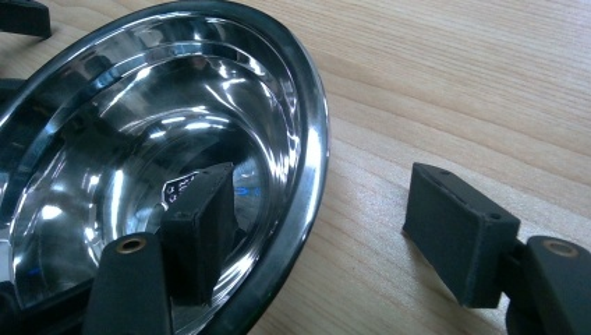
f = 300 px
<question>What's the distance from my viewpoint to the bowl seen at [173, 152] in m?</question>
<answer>about 0.123 m</answer>
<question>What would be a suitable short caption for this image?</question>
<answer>Gripper fingers straddling a metal bowl's rim</answer>
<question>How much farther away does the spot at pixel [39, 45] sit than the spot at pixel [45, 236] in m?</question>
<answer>about 0.125 m</answer>
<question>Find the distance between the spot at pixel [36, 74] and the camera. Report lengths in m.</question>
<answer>about 0.124 m</answer>
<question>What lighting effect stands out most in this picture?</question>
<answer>Bright, glossy reflections</answer>
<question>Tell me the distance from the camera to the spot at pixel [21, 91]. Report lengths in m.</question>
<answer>about 0.123 m</answer>
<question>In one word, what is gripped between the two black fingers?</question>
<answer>Nothing</answer>
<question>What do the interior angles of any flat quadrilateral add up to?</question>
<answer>They add up to 360 degrees.</answer>
